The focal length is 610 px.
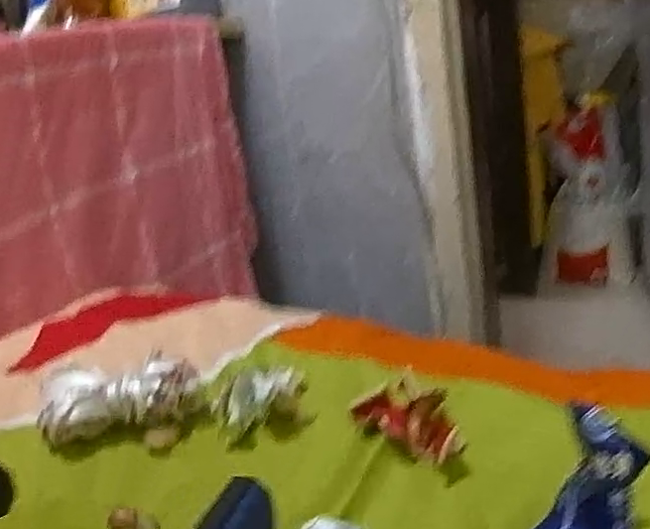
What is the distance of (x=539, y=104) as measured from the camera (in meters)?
1.477

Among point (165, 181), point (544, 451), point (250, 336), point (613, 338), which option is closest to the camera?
point (544, 451)

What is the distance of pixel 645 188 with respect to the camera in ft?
4.235

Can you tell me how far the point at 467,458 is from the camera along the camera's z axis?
26.4cm

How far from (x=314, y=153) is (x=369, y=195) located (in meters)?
0.087

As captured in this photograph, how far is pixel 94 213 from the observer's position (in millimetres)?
499

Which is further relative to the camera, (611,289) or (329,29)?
(611,289)

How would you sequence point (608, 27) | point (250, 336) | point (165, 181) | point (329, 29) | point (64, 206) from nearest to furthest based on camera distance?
point (250, 336) < point (64, 206) < point (165, 181) < point (329, 29) < point (608, 27)

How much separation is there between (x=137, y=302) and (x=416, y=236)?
0.388 metres

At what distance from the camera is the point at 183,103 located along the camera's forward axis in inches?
24.02

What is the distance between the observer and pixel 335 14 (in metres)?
0.679

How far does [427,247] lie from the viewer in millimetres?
739

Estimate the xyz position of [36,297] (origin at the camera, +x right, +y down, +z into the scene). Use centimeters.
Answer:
(-22.7, 2.0, 43.5)

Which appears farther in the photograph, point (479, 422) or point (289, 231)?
point (289, 231)

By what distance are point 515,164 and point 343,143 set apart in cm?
86.1

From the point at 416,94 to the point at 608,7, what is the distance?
1146 millimetres

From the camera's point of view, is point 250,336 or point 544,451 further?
point 250,336

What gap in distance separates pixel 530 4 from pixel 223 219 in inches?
53.03

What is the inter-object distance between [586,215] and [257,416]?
1.382 m

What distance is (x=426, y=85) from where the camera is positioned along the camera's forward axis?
0.676 meters

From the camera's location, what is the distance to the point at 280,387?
0.295 meters

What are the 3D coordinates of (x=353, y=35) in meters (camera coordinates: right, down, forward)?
(0.023, -0.267, 0.682)

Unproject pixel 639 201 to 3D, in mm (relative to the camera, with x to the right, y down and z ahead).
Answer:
(815, -178, 1448)
